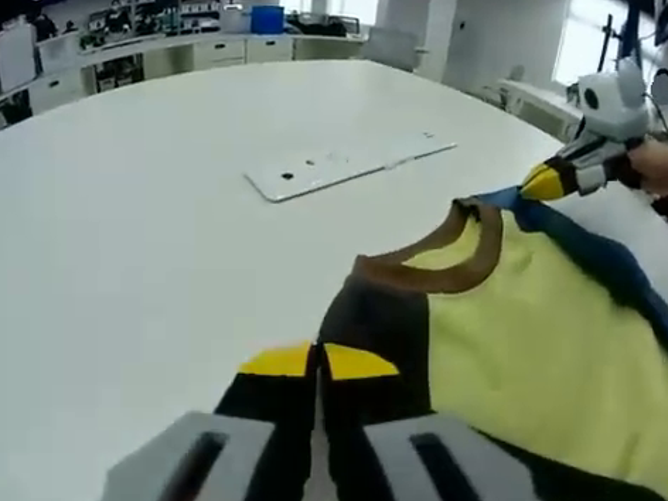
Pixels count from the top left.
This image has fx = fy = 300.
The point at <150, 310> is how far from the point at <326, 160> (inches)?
8.4 inches
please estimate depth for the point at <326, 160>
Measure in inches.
11.3 inches
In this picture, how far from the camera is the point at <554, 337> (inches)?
5.9 inches
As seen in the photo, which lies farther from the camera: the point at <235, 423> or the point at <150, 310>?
The point at <150, 310>
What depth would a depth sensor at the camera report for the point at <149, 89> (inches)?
18.2 inches
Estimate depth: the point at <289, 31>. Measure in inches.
75.7 inches
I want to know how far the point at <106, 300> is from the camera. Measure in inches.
5.5 inches
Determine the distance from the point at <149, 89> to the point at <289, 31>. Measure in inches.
80.8 inches
